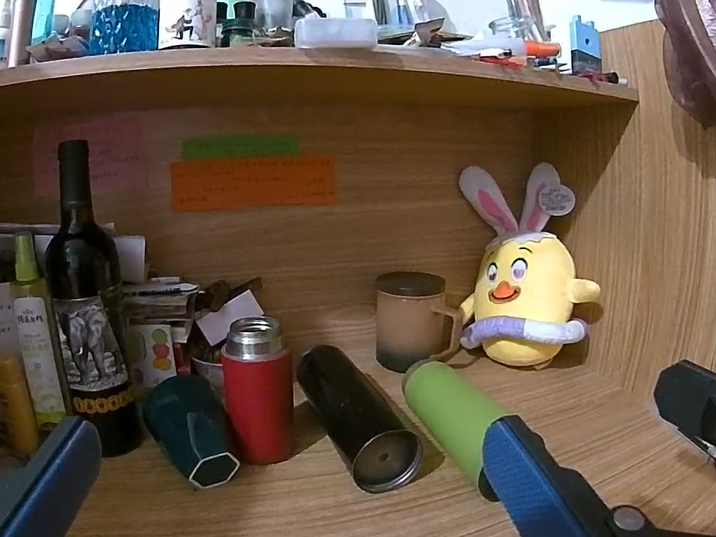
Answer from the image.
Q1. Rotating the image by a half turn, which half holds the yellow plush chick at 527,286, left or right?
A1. left

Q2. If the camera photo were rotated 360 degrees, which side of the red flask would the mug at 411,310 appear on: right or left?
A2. right

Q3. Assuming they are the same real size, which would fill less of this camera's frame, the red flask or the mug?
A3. the mug

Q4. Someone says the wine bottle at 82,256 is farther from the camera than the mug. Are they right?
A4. no

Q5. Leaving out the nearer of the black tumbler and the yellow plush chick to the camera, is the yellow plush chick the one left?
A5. yes

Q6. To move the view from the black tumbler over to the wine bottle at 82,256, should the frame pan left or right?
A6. left

